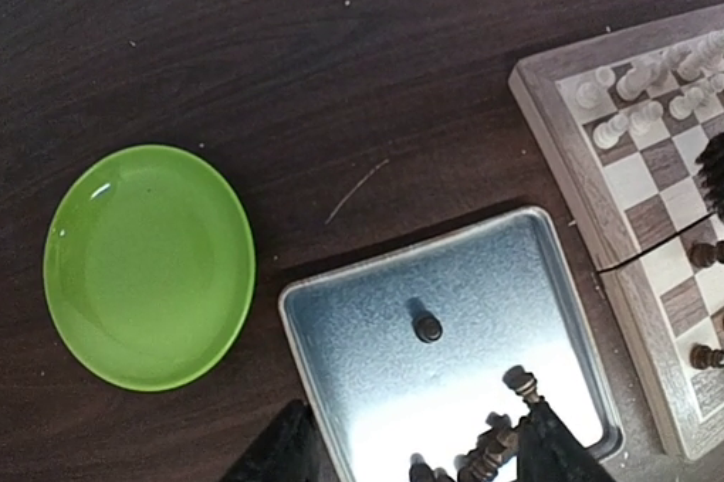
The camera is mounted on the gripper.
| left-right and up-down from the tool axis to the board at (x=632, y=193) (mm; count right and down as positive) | [133, 36] |
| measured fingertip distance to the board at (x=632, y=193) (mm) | 232 |
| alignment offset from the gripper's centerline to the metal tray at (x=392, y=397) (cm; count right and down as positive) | [-1.4, 13.6] |
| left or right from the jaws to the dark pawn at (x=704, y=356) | right |
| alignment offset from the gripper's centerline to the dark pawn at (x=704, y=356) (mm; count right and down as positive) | [175, 111] |
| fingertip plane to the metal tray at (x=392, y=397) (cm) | 11.9 |
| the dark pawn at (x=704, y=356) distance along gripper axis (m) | 0.113 |
